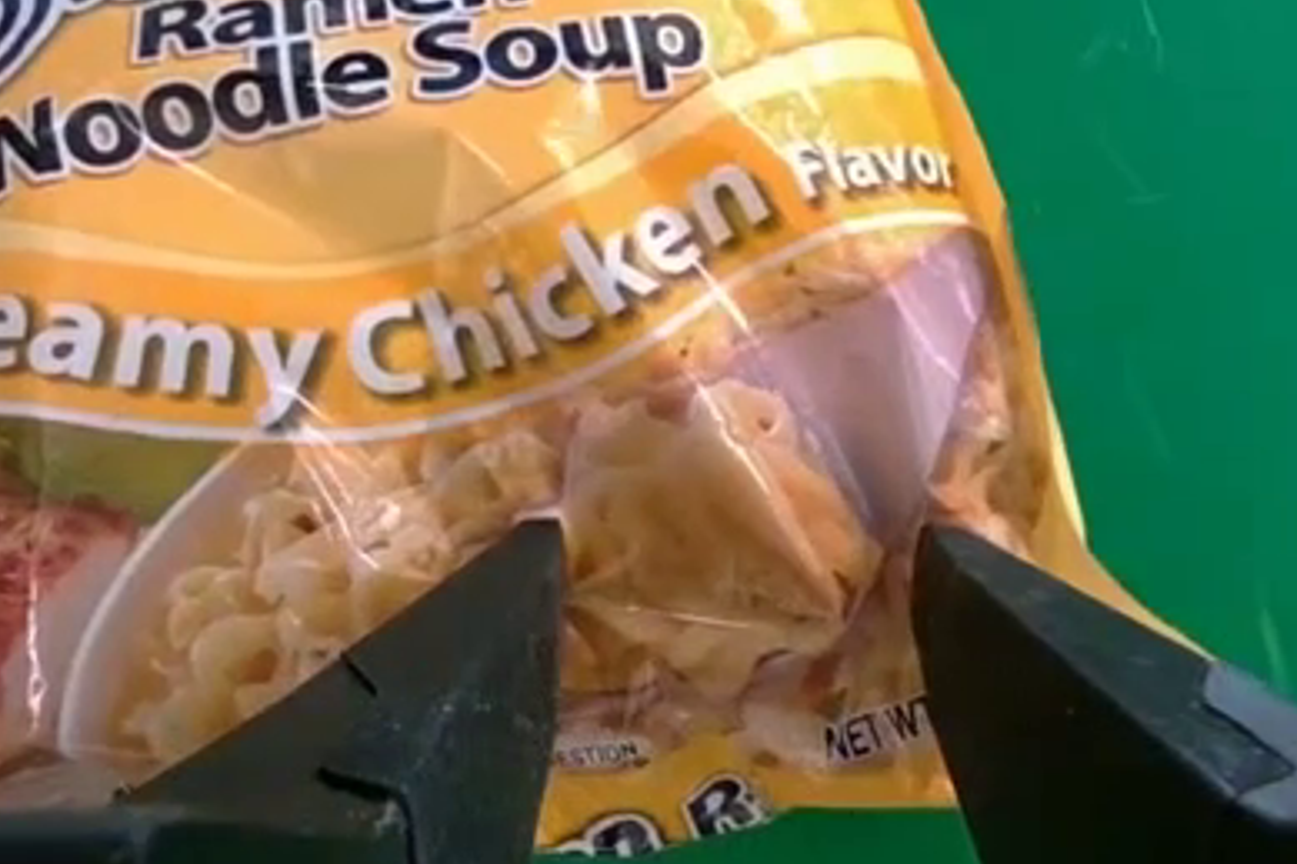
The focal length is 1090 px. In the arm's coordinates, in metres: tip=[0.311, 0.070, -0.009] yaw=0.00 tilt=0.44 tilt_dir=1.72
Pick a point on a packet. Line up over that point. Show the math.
Packet: pixel (395, 208)
Going straight down, the gripper lands at: (764, 588)
Gap right in the picture ≈ -0.034 m
Gap up in the picture ≈ 0.036 m
Picture right, in the arm's axes = (cos(yaw), sin(yaw)) = (cos(0.00), sin(0.00)) = (1.000, 0.000)
Picture up, in the arm's axes = (-sin(yaw), cos(yaw)) = (0.000, 1.000)
Move = gap right × picture right + gap up × picture up = -0.034 × (1.000, 0.000) + 0.036 × (0.000, 1.000) = (-0.034, 0.036) m
Target = tip + move = (0.311, 0.070) + (-0.034, 0.036) = (0.277, 0.106) m
Distance to move = √((-0.034)² + 0.036²) = 0.050 m
Lined up before moving (within 0.02 m)? 0.050 ≥ 0.02, so no
